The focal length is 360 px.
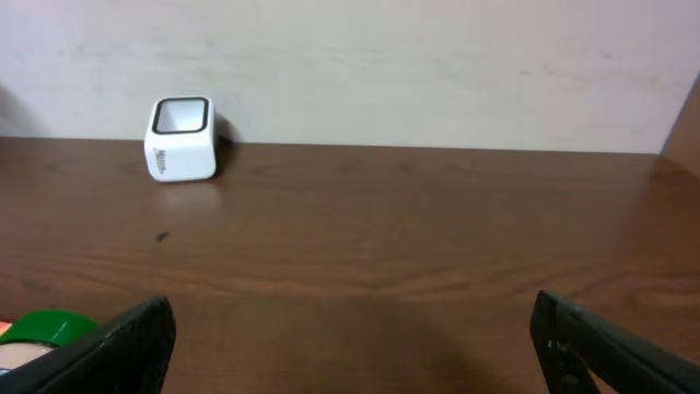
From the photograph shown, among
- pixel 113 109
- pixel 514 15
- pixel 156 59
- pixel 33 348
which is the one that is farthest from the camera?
pixel 113 109

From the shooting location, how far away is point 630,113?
22.68 inches

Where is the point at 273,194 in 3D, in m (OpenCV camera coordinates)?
(-0.095, -0.002, 0.466)

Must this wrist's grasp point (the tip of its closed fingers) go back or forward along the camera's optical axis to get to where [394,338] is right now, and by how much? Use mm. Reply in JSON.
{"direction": "forward", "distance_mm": 185}

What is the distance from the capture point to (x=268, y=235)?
39.2 centimetres

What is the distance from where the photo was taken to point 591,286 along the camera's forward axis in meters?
0.331

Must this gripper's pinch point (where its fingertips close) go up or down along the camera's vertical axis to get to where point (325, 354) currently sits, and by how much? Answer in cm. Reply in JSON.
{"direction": "down", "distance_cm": 8.5}

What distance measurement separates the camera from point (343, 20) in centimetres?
51.6

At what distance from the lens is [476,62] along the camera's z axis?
0.542m

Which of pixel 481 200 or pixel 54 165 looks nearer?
pixel 481 200

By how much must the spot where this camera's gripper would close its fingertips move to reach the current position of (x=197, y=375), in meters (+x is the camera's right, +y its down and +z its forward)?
(-0.106, 0.094, 0.157)

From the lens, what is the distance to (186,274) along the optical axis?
338mm

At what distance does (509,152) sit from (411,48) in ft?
0.784

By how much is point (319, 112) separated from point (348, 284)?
34.0cm

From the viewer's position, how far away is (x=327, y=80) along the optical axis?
1.838 feet

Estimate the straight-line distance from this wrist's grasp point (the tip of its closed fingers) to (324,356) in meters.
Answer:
0.193

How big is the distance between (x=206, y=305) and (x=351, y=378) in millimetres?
141

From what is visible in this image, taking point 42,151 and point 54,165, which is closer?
point 54,165

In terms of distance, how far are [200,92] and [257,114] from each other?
95 mm

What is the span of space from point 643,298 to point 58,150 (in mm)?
798

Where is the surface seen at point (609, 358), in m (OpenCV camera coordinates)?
(0.050, 0.031, 0.067)

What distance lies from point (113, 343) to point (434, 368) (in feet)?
0.780

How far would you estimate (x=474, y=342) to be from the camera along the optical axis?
0.914 ft

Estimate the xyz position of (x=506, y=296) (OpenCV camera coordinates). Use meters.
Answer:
(0.145, 0.091, 0.320)

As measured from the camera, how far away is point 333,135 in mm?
607

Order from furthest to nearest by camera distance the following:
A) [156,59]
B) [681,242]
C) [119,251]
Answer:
[156,59] → [681,242] → [119,251]

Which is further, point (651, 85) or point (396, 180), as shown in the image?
point (651, 85)
